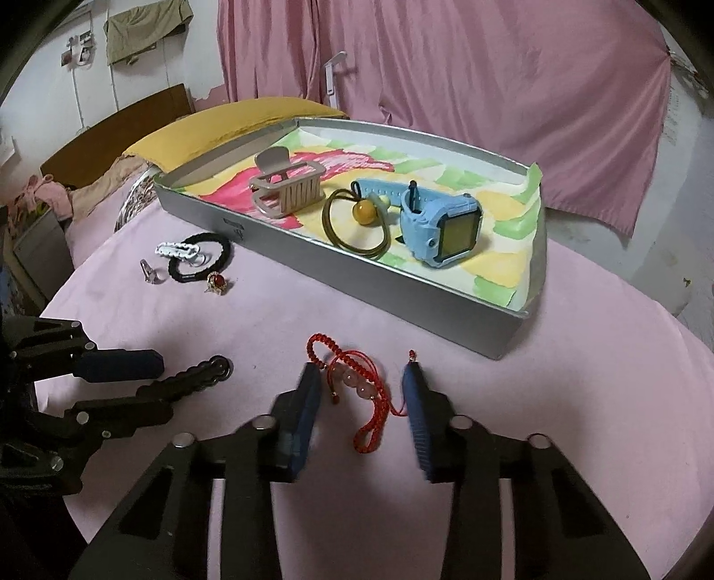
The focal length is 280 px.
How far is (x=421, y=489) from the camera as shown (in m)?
0.09

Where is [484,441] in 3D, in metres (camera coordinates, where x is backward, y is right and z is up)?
(-0.065, 0.036, -0.041)

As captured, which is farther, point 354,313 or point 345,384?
point 354,313

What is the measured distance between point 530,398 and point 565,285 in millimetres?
104

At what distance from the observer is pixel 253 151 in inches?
12.32

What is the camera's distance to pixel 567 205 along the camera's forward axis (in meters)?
0.89

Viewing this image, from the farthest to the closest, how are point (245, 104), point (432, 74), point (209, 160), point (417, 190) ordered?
1. point (432, 74)
2. point (245, 104)
3. point (209, 160)
4. point (417, 190)

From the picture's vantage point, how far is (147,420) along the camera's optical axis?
93mm

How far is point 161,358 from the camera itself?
4.90 inches

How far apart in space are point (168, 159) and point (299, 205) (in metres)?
0.47

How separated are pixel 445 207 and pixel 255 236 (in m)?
0.12

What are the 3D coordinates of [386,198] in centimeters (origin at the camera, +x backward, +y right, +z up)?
(-19.0, 2.0, 7.5)

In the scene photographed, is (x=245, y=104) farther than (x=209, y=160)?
Yes

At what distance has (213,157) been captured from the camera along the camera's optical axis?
0.27 metres

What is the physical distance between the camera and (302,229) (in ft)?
0.63

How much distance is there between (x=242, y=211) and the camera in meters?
0.21

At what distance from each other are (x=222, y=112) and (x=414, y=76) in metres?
0.86
